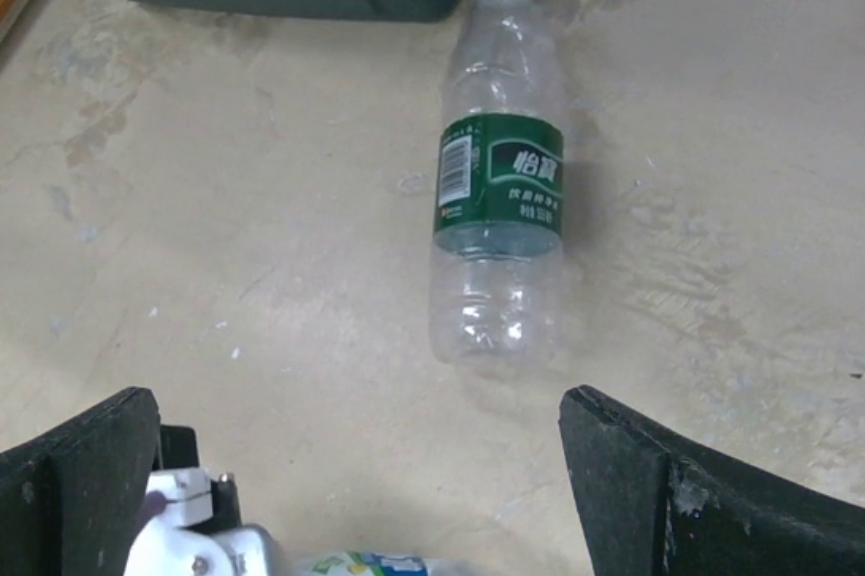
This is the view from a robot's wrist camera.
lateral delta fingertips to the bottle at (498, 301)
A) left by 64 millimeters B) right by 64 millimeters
B)

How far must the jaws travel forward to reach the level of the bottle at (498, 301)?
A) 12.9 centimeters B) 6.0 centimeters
A)

